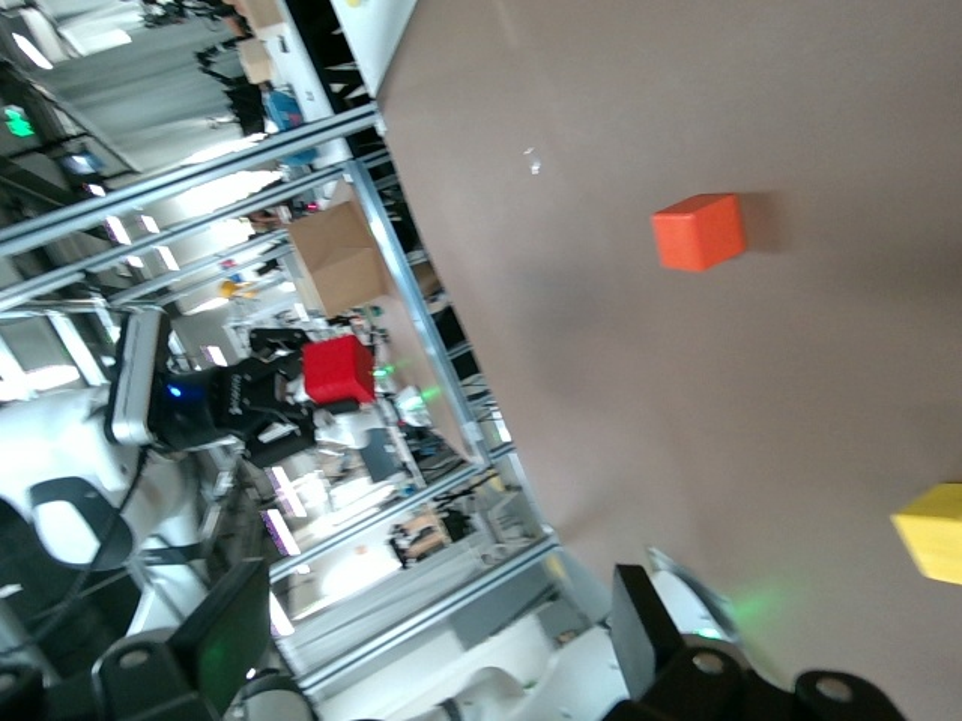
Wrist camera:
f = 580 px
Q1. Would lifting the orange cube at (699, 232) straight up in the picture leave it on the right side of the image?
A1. yes

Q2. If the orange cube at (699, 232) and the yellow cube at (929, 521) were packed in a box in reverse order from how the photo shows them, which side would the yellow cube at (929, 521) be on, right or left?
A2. left

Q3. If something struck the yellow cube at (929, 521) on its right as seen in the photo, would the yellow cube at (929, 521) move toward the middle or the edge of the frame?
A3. the middle

